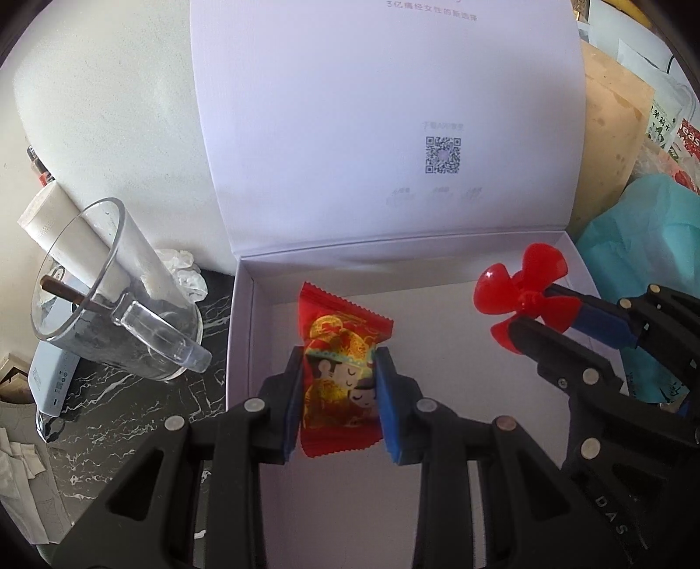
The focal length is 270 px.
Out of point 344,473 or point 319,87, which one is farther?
point 344,473

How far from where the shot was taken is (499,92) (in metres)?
0.09

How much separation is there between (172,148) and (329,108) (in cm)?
8.5

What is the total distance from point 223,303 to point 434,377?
15.9 centimetres

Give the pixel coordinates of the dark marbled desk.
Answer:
[110, 416]

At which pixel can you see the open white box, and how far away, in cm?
(245, 315), 13.7 cm

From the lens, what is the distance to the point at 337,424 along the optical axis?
10.0cm

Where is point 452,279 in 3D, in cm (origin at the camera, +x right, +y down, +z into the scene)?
(7.9, -0.1, 18.1)

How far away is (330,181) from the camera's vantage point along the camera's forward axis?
12.0cm

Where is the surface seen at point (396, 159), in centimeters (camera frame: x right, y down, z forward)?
(2.5, -5.7, 11.5)

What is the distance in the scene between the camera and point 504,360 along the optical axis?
155mm

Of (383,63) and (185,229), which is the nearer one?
(383,63)

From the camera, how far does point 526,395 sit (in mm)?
141

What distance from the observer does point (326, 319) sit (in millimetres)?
120

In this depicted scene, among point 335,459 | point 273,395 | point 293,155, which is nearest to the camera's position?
point 273,395

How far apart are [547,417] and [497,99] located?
202mm

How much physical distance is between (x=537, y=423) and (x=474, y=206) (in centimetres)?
15.2

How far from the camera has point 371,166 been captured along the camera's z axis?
0.12m

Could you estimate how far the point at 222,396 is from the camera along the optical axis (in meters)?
0.16
